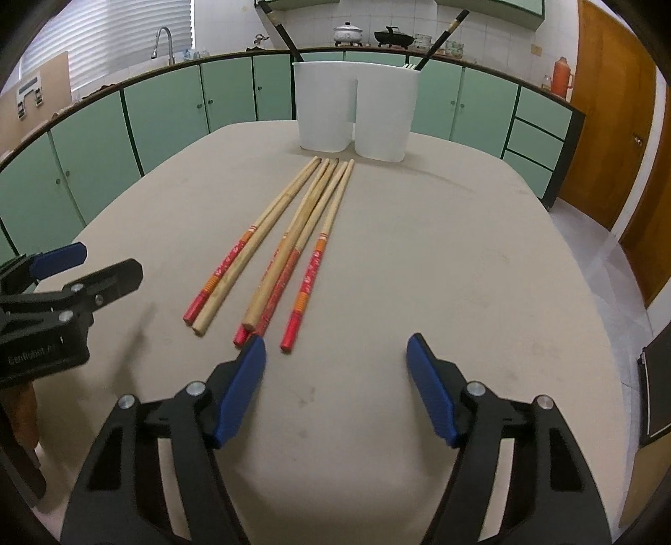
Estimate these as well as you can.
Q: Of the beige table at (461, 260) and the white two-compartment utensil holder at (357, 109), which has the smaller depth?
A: It looks like the beige table is nearer.
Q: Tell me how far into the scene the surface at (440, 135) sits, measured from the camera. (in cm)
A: The depth is 142.7 cm.
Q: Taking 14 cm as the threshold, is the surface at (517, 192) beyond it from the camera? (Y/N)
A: Y
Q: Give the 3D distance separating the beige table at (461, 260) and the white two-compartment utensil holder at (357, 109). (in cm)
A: I'd say 21.5 cm.
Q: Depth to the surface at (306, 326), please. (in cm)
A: Around 13.3 cm.
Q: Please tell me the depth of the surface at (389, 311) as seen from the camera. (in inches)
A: About 5.6 in from the camera.
